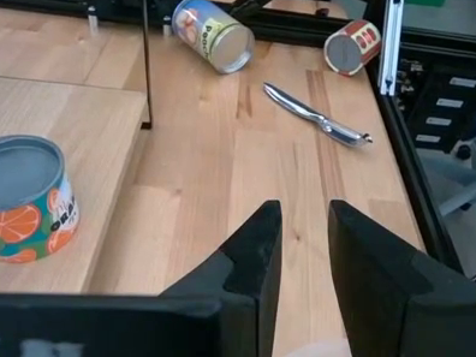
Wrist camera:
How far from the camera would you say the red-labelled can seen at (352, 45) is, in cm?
~53.6 cm

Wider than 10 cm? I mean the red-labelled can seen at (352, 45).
nope

